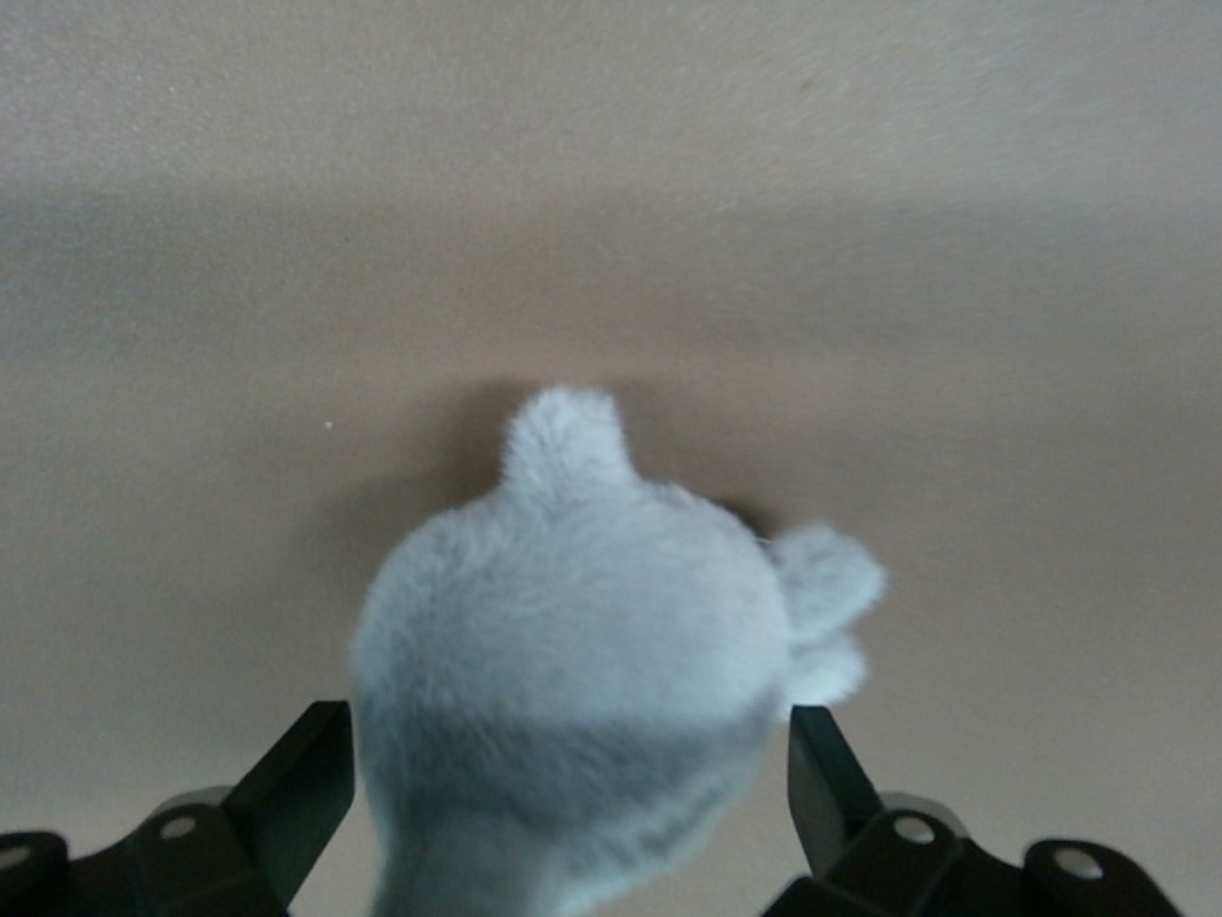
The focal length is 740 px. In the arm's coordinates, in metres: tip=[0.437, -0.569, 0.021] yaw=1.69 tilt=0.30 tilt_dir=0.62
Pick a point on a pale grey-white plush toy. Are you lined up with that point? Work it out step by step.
Pale grey-white plush toy: pixel (573, 631)
Spot straight below the gripper: (560, 671)
Error right in the image ≈ 0.000 m
Error up in the image ≈ 0.047 m
Image right, in the arm's axes = (cos(yaw), sin(yaw)) = (cos(1.69), sin(1.69)) = (-0.119, 0.993)
Image up, in the arm's axes = (-sin(yaw), cos(yaw)) = (-0.993, -0.119)
Move = error right × image right + error up × image up = 0.000 × (-0.119, 0.993) + 0.047 × (-0.993, -0.119) = (-0.047, -0.006) m
Goal = tip + move = (0.437, -0.569) + (-0.047, -0.006) = (0.390, -0.575) m
Length of the move = √((-0.047)² + (-0.006)²) = 0.047 m
Lined up (within 0.02 m)? 0.047 ≥ 0.02, so no
